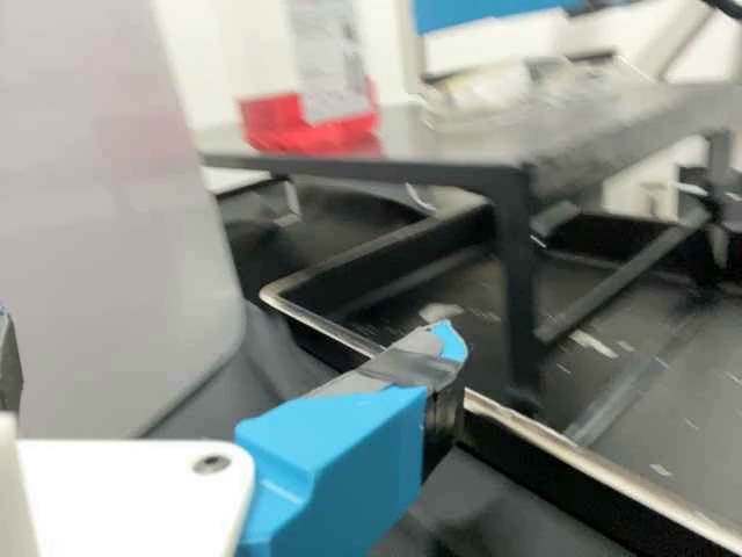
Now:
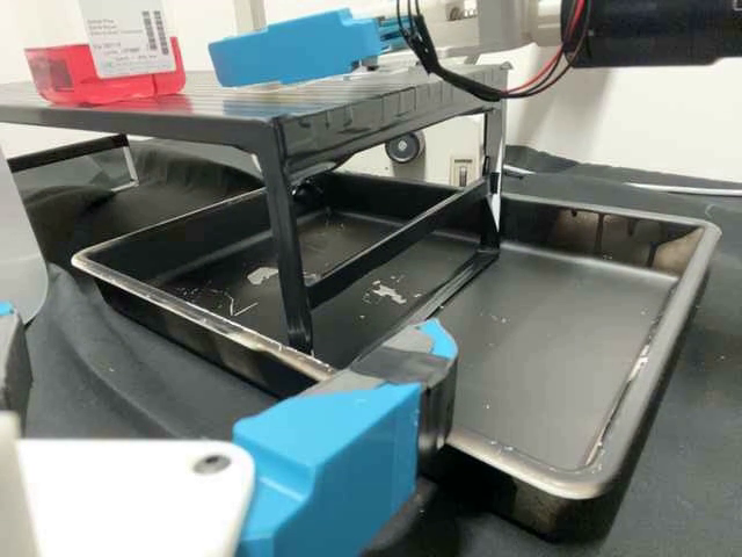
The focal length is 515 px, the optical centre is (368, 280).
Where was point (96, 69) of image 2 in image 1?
[304, 115]
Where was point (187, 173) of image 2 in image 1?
[344, 205]
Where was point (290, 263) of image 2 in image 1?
[521, 318]
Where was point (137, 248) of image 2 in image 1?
[317, 285]
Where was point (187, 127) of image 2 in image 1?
[408, 171]
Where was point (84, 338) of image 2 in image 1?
[281, 377]
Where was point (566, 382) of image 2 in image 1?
out of view
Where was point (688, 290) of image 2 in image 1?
out of view
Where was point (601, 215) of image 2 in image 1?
out of view
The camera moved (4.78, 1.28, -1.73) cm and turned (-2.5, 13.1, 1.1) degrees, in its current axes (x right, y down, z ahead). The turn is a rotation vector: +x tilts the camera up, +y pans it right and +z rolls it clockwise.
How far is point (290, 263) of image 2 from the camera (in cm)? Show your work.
Match in image 1: (521, 318)
Lens distortion: small
Without the rotation = (521, 318) rotated by (2.5, -13.1, -1.1) degrees = (399, 293)
Shift in x = 399 - 290 = 109 px
Pixels from centre = 399 - 368 = 31 px
Depth = (focal length * move right - pixels from centre * move ahead) / shift = (515 * 4.78 - 31 * (-1.73)) / 109 = (2461.7 - (-53.63)) / 109 = 2515.33 / 109 = 23.1 cm
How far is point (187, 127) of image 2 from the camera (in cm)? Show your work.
Match in image 1: (408, 171)
Lens distortion: small
Without the rotation = (408, 171) rotated by (2.5, -13.1, -1.1) degrees = (287, 146)
Shift in x = 287 - 187 = 100 px
Pixels from centre = 287 - 368 = -81 px
Depth = (focal length * move right - pixels from centre * move ahead) / shift = (515 * 4.78 - (-81) * (-1.73)) / 100 = (2461.7 - 140.13) / 100 = 2321.57 / 100 = 23.2 cm
